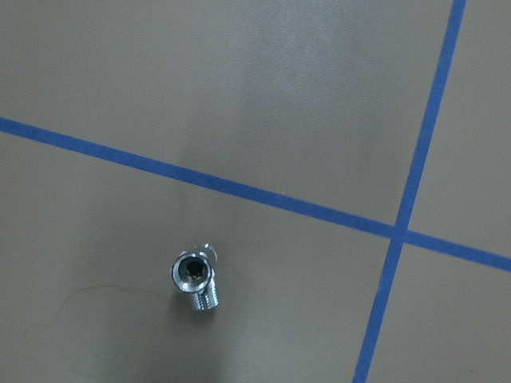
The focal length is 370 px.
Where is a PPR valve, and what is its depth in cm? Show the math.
Location: (192, 271)
Opposite edges: (173, 279), (215, 276)
Size in the image = √((215 - 173)² + (279 - 276)²) = 42 px
Physical size ≈ 2.5 cm
Distance = focal length · physical size / size in the image = 370 · 2.5 / 42 = 22.0 cm
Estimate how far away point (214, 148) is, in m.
0.279
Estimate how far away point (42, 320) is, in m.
0.274
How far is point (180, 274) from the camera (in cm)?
22.4
